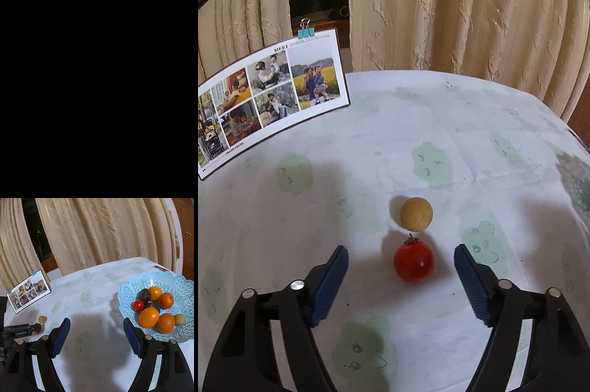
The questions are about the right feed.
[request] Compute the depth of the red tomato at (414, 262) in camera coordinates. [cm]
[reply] 11.2 cm
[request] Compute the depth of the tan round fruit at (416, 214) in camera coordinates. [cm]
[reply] 13.5 cm
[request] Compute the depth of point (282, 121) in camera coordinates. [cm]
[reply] 22.9 cm
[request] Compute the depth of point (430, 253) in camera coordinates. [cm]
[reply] 11.6 cm
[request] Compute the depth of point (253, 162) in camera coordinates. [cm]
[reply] 19.7 cm
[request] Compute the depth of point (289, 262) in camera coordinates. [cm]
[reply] 12.7 cm
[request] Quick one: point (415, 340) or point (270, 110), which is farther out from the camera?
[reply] point (270, 110)
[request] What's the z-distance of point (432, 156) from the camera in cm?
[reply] 20.3 cm
